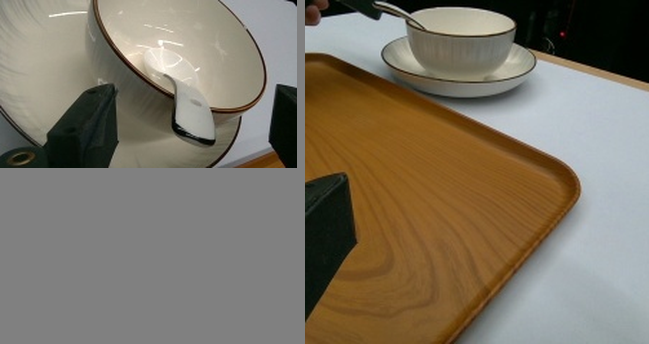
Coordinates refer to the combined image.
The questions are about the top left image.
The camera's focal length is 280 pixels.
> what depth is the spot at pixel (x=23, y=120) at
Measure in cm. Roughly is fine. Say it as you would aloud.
Eighteen centimetres
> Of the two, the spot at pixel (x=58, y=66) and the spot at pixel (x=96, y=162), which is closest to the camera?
The spot at pixel (x=96, y=162)
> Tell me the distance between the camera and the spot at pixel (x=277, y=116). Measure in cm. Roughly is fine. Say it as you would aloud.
Nine centimetres
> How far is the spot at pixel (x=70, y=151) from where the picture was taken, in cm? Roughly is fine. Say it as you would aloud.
Seven centimetres
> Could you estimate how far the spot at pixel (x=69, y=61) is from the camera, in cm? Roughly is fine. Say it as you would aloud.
Twenty-four centimetres
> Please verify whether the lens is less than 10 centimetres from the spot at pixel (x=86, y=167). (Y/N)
Y
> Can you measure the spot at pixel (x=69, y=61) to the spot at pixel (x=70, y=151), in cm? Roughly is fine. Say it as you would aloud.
Eighteen centimetres
